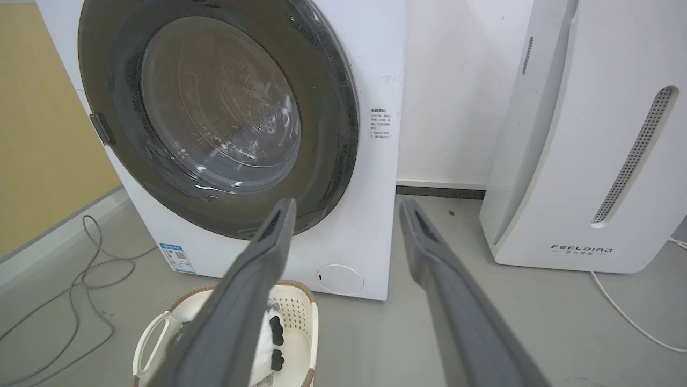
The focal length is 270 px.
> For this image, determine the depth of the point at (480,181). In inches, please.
37.6 inches
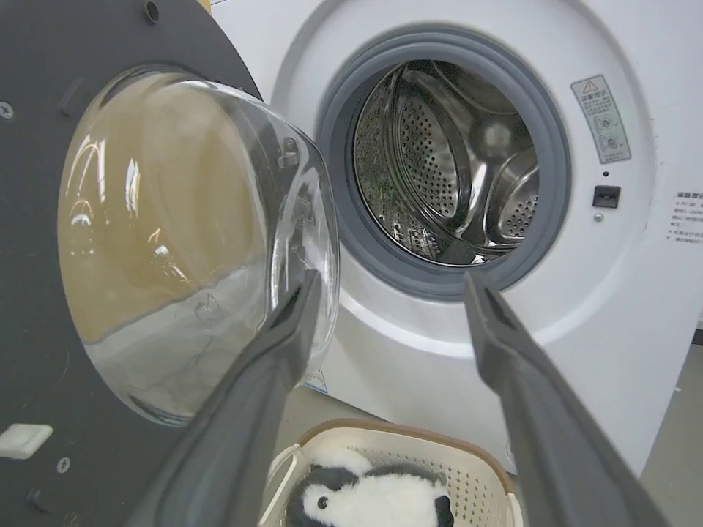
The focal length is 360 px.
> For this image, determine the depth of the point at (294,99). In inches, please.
19.7 inches
